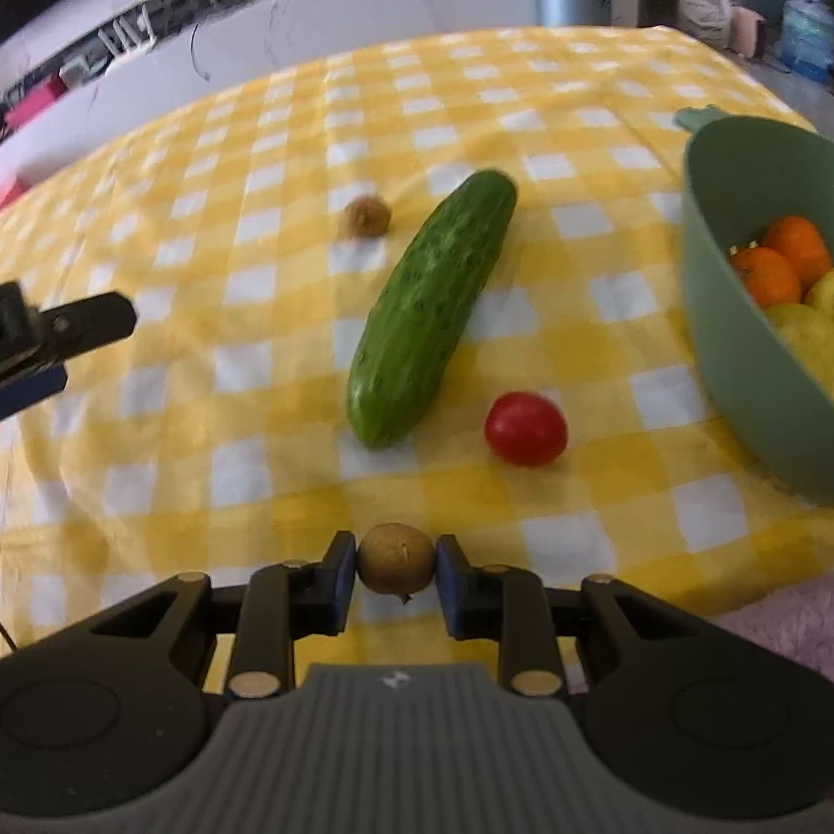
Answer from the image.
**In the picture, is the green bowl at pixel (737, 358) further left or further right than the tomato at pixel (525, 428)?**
right

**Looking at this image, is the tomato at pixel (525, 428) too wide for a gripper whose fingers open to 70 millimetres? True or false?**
false

